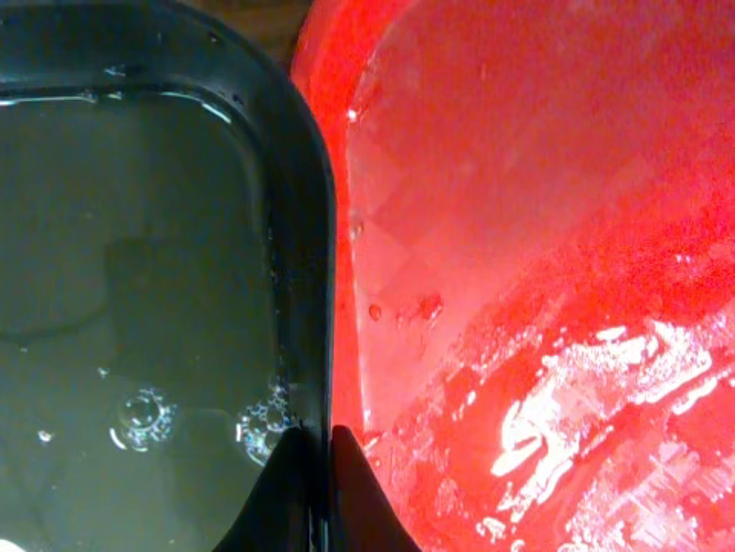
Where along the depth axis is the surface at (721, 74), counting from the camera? 4.5 inches.
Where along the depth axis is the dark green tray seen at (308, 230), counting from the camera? 3.9 inches.
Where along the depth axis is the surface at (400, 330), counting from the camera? 4.5 inches.
